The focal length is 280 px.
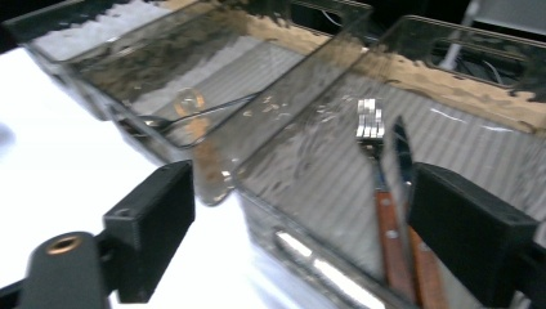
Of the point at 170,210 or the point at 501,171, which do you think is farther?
the point at 501,171

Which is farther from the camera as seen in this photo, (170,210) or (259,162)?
(259,162)

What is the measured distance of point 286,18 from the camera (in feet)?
1.249

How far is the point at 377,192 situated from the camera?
23.1cm

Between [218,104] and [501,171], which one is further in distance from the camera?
[218,104]

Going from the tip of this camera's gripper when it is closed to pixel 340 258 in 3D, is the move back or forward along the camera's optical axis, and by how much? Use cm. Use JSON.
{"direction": "forward", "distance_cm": 2.1}

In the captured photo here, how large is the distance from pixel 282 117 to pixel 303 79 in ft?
0.129

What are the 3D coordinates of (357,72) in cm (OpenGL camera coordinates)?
(7.5, 7.3, -24.9)

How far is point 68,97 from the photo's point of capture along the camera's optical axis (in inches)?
14.03

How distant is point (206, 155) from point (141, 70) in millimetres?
189

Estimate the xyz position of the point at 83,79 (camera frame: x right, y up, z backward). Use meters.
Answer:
(-0.164, 0.065, -0.241)

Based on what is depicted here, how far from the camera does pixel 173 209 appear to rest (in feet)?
0.265

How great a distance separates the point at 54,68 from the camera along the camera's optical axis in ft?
0.938

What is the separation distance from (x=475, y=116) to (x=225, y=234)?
276 mm

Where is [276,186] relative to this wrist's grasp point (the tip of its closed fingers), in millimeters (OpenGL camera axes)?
(-6, -19, -115)

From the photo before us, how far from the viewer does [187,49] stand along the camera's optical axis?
355mm

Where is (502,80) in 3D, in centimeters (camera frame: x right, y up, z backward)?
(22.0, 7.1, -26.6)

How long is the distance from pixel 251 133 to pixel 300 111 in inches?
1.93

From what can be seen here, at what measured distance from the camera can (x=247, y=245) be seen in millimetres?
213

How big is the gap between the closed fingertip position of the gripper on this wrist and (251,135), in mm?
120

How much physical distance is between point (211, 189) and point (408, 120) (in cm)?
21.1

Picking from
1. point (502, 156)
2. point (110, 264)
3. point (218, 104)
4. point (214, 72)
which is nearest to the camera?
point (110, 264)

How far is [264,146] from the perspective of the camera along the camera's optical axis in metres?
0.177

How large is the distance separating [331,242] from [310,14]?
0.290m

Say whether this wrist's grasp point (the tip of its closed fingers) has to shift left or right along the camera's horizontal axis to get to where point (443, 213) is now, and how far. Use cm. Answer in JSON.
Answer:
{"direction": "right", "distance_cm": 4.1}

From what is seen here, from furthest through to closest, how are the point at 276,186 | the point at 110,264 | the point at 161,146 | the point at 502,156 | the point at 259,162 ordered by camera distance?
the point at 502,156
the point at 276,186
the point at 161,146
the point at 259,162
the point at 110,264

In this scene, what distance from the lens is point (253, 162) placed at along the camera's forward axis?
0.563ft
